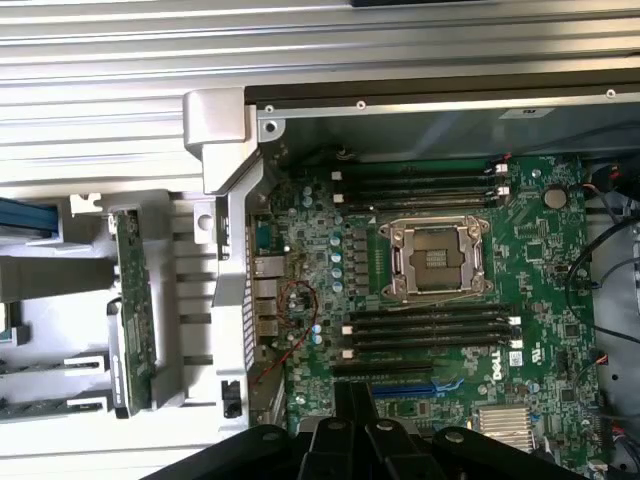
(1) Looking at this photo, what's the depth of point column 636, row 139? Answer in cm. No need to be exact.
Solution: 33cm from the camera.
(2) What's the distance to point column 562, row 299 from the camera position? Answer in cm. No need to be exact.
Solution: Looks like 36cm.
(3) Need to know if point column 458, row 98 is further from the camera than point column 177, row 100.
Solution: Nope
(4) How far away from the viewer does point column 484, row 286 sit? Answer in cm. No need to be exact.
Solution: About 36cm.
